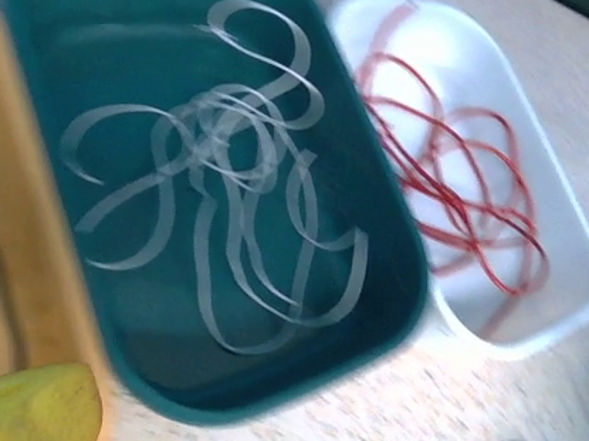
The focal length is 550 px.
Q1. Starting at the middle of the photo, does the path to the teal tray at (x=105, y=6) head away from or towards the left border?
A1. towards

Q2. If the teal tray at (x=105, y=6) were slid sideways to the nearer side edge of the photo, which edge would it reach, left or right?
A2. left

